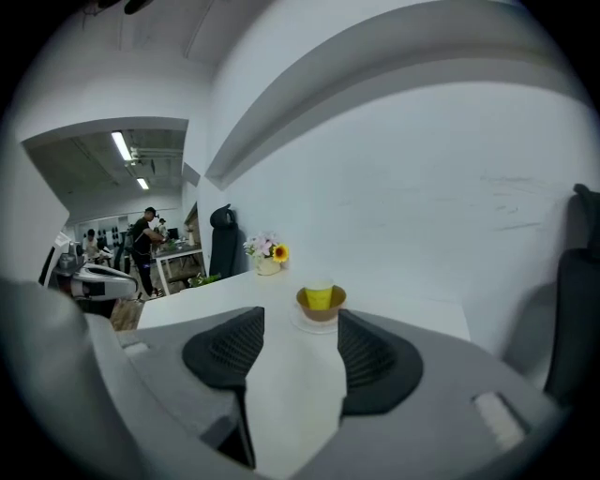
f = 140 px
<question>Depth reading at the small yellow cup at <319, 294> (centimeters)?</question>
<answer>The small yellow cup at <319, 294> lies at roughly 29.7 cm from the camera.</answer>
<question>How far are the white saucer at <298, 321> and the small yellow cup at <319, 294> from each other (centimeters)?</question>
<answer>The distance of the white saucer at <298, 321> from the small yellow cup at <319, 294> is about 7.9 cm.</answer>
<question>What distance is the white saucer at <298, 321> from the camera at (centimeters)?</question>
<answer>The white saucer at <298, 321> sits 29.6 cm from the camera.</answer>
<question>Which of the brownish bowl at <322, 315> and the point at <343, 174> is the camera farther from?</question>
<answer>From the camera's viewpoint, the farther of the brownish bowl at <322, 315> and the point at <343, 174> is the point at <343, 174>.</answer>
